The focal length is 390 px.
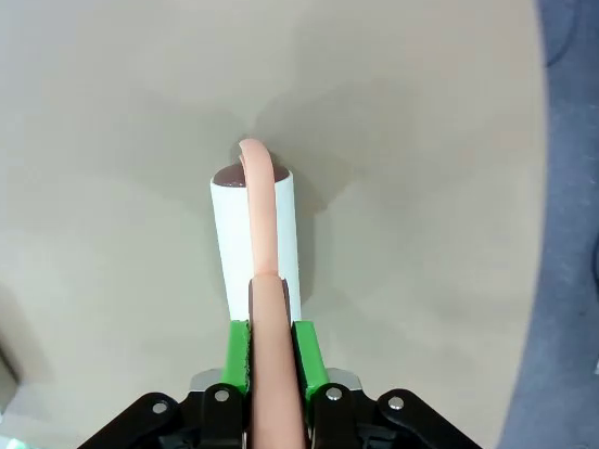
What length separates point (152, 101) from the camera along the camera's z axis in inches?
8.77

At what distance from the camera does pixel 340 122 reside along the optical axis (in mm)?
219

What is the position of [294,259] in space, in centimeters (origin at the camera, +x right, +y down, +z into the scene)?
(-0.2, 1.8, 19.9)

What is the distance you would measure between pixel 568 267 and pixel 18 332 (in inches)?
57.30

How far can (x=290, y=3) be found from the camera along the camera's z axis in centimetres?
19.5

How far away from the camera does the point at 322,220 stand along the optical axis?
0.244 m

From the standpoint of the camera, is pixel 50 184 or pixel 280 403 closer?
pixel 280 403

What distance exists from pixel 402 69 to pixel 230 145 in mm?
109

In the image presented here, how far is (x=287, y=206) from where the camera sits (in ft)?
0.616

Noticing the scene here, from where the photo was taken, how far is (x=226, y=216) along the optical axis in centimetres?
18.7

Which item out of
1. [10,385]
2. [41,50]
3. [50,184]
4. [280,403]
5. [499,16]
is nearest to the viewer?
[280,403]

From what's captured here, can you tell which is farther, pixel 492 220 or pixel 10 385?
pixel 10 385

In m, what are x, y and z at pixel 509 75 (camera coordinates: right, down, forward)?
(0.122, -0.088, 0.197)

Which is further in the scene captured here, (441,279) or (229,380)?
(441,279)

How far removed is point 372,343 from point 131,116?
8.95 inches

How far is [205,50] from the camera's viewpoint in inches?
8.23

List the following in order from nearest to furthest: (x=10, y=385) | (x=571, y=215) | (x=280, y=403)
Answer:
(x=280, y=403), (x=10, y=385), (x=571, y=215)

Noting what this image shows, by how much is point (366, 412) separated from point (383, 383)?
0.686ft

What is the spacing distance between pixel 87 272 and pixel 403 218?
0.236 metres

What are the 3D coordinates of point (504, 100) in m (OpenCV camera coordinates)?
(0.120, -0.074, 0.203)

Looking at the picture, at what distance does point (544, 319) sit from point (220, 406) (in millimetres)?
1474

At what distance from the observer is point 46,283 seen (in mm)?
287

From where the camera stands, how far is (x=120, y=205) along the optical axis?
0.252 metres
